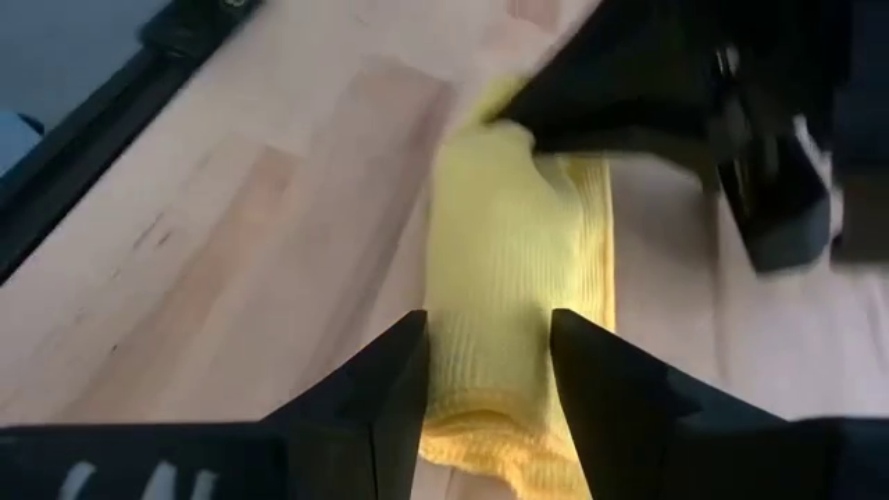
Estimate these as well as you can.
For the jaws to reach the yellow towel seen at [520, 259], they need to travel 0.009 m to the right, 0.011 m up and 0.019 m forward.
